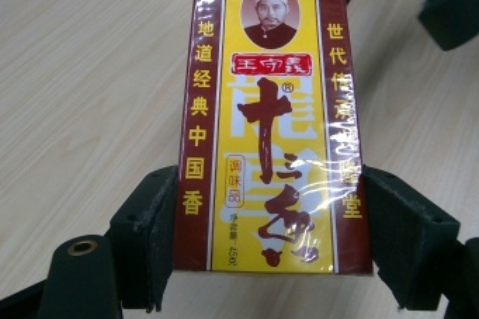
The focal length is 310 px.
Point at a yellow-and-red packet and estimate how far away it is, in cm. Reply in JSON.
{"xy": [271, 217], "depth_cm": 8.3}
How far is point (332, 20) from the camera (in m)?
0.10
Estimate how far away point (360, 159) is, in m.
0.09
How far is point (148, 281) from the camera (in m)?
0.07
